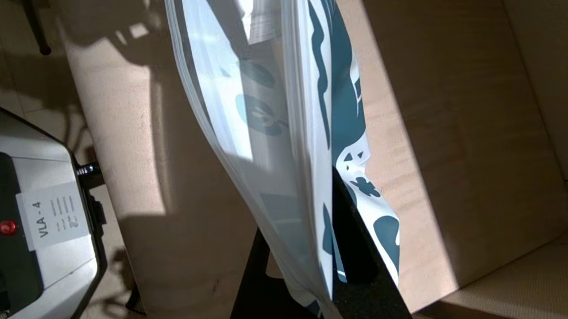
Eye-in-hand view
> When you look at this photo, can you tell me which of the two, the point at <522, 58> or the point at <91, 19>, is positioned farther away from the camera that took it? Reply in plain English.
Between the point at <91, 19> and the point at <522, 58>, the one that lies farther from the camera is the point at <522, 58>.
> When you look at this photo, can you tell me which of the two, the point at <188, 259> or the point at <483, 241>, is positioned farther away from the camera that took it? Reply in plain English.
Between the point at <483, 241> and the point at <188, 259>, the one that lies farther from the camera is the point at <483, 241>.
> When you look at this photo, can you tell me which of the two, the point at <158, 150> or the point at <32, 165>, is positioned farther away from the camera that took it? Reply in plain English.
Between the point at <32, 165> and the point at <158, 150>, the one that lies farther from the camera is the point at <32, 165>.
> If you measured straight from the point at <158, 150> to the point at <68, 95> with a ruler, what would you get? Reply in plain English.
Measured point to point, the point at <158, 150> and the point at <68, 95> are 88.0 centimeters apart.
